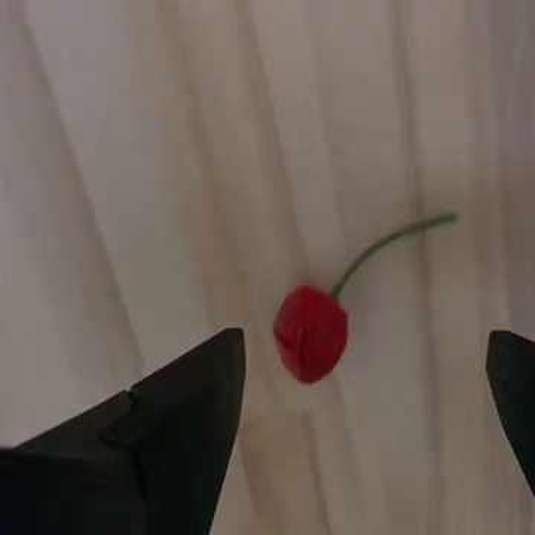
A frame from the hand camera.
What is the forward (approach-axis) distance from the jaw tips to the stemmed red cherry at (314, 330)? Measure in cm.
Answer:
About 2 cm, forward only.
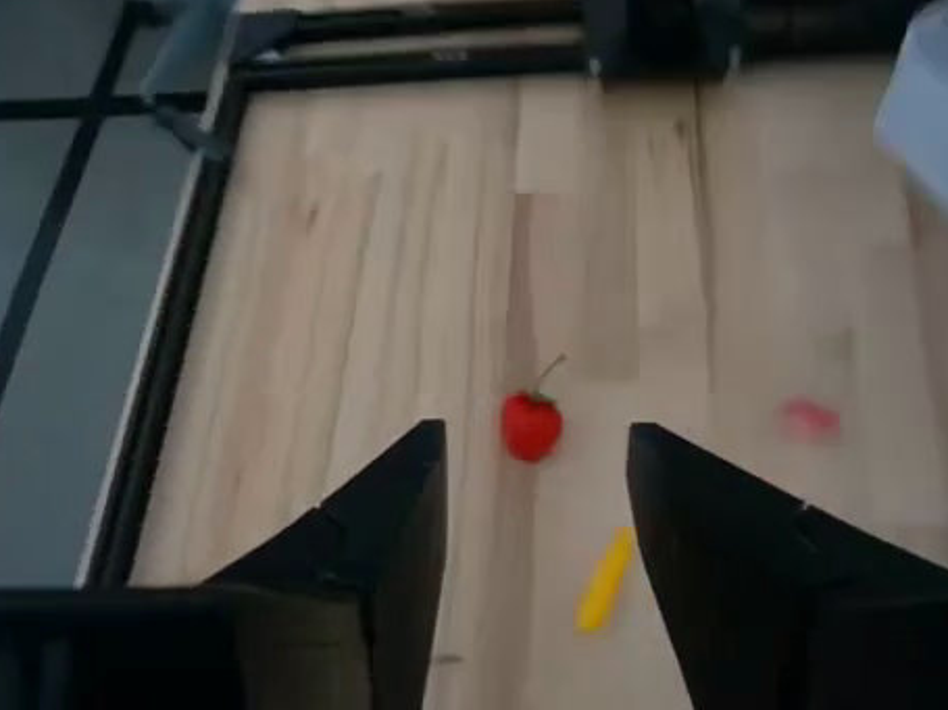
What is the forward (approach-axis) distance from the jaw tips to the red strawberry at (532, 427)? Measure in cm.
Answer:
About 29 cm, forward only.
